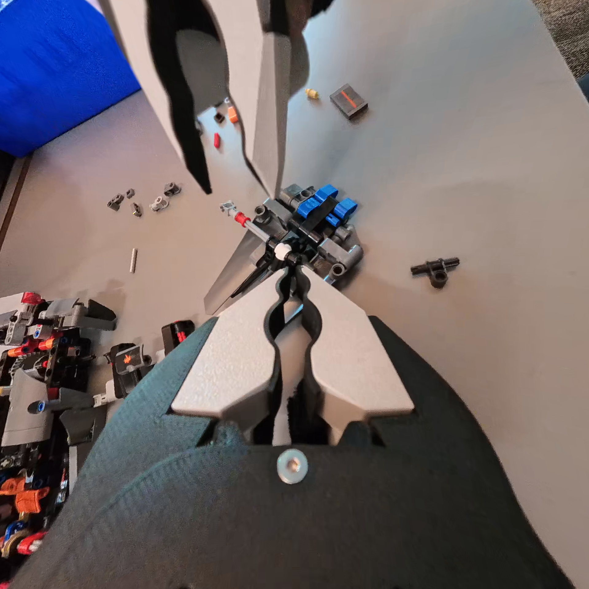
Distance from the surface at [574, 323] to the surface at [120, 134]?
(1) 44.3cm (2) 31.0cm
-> 1
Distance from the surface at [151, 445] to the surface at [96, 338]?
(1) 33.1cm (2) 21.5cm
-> 2
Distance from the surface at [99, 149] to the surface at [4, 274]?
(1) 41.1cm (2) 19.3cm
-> 2
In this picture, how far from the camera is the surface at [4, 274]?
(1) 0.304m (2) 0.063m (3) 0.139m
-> 1
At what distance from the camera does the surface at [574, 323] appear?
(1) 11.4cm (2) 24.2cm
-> 1
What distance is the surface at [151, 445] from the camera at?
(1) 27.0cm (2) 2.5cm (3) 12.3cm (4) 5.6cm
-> 4
